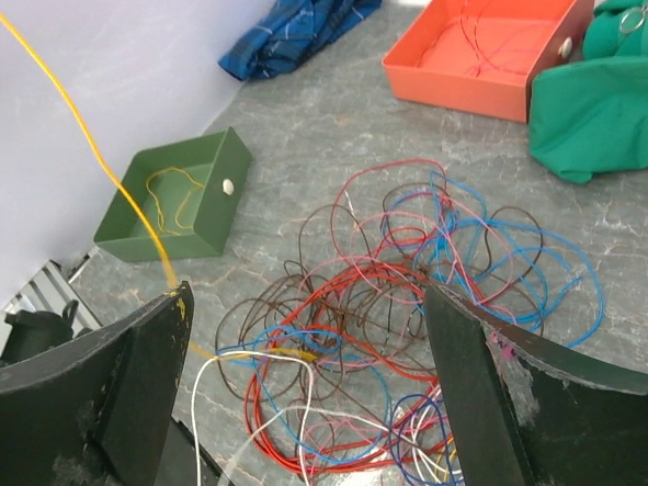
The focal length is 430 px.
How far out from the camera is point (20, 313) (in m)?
0.43

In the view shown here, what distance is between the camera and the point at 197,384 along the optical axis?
0.48 metres

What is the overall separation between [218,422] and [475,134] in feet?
1.45

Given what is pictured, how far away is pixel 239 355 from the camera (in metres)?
0.48

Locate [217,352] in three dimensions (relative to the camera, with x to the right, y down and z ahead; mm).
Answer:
(-124, 127, 497)

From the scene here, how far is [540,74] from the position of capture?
0.47 m

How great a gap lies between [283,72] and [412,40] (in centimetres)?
25.8

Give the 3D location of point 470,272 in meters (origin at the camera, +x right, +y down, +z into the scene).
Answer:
(0.146, 0.029, 0.431)

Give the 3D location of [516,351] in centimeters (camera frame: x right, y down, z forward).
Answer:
(4.0, 2.2, 8.9)

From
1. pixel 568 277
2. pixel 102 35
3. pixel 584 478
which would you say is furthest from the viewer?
pixel 102 35

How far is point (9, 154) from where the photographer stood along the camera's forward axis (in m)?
0.63

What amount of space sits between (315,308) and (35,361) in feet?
1.30

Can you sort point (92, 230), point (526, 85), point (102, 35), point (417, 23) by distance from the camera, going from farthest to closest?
1. point (92, 230)
2. point (102, 35)
3. point (417, 23)
4. point (526, 85)

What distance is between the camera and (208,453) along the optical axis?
437 millimetres

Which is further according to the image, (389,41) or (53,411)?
(389,41)

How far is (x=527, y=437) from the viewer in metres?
0.08

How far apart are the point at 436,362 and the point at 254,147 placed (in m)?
0.59

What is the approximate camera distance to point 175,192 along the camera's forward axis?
2.266ft

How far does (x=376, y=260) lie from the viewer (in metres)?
0.47

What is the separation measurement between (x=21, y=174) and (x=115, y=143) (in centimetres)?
15.4

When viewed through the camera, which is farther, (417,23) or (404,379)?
(417,23)

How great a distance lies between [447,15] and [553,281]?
44.6cm

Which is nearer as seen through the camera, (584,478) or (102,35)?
(584,478)
